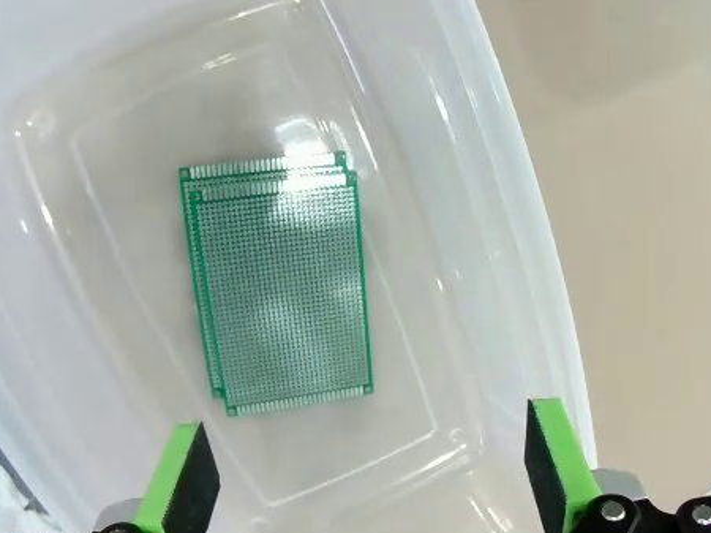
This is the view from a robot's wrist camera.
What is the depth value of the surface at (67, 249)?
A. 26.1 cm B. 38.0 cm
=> A
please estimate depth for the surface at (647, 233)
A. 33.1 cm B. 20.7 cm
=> A
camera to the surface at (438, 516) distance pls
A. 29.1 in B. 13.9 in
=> B
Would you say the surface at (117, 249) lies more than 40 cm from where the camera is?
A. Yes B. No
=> B
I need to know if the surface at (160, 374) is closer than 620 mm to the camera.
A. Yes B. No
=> A
